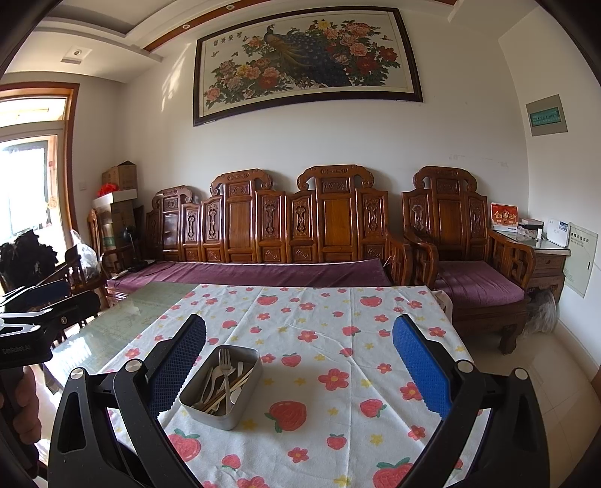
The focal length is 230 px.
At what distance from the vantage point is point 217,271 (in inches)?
59.57

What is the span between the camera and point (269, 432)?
13.18 inches

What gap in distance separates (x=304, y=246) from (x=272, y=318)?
89.1cm

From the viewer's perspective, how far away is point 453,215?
4.365 feet

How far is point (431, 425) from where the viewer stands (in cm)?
29.1

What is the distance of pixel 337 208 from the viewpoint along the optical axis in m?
1.515

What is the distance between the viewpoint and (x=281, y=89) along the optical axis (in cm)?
139.7

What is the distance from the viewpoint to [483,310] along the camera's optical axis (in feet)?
2.690

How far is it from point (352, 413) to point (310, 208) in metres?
1.343

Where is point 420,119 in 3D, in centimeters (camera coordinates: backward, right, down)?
(-127.7, 85.9, -95.1)

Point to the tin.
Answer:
(210,411)

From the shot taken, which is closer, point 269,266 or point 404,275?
point 404,275

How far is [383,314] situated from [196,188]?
173.0 centimetres

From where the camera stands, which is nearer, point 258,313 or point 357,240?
point 258,313

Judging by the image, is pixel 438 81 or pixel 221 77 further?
pixel 221 77

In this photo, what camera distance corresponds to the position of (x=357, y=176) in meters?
1.467

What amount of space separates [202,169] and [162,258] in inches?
34.25

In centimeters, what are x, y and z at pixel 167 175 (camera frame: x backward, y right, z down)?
(-178.8, -120.8, -71.9)
